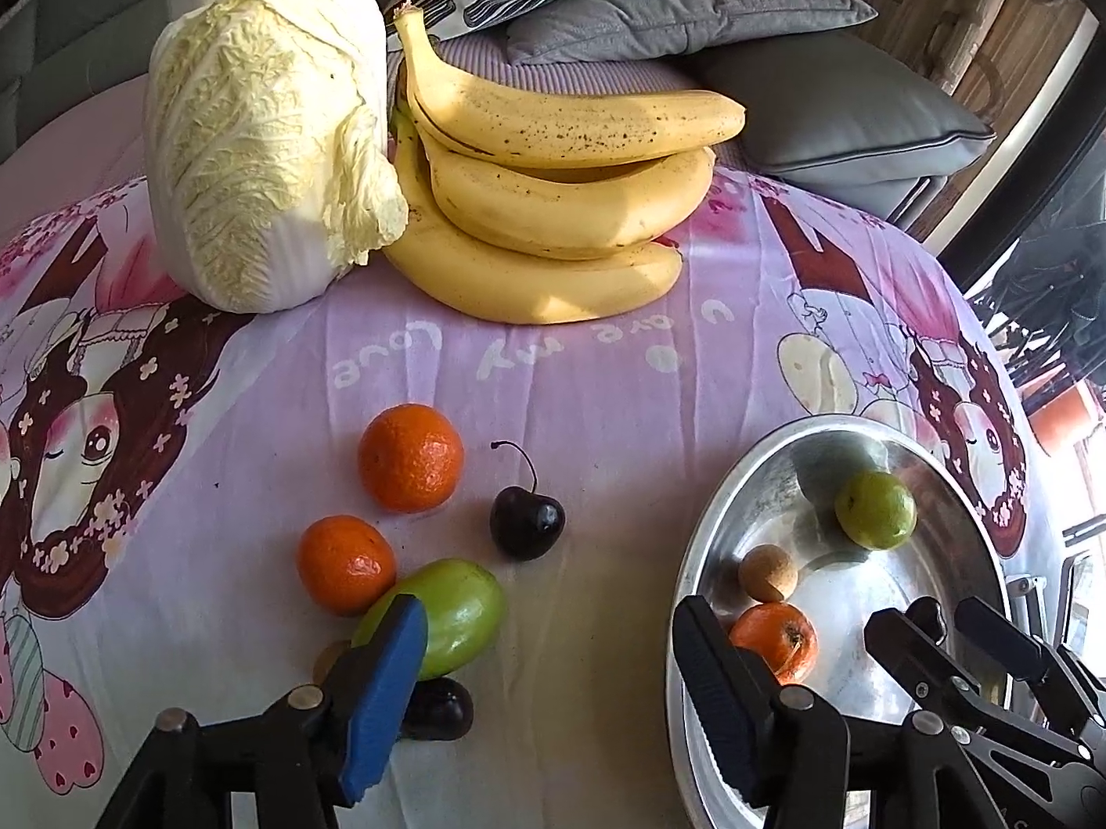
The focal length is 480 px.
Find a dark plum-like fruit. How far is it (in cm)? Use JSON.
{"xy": [441, 709], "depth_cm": 14.4}
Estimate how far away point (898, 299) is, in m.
0.300
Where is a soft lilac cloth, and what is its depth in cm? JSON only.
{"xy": [589, 382], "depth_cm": 21.7}
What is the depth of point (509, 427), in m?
0.203
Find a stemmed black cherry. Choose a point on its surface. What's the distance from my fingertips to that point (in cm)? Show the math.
Where the fingertips would meet: at (545, 606), depth: about 13.1 cm
Stemmed black cherry: at (527, 522), depth: about 17.2 cm
Forward = object depth - fingertip depth = 17.2 - 13.1 = 4.1 cm
Right of the fingertips: about -0.6 cm
Down from the fingertips: about -2.0 cm
Straight-line distance = sqrt(forward^2 + right^2 + down^2) = sqrt(4.1^2 + (-0.6)^2 + (-2.0)^2) = 4.6 cm
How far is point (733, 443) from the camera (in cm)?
21.3
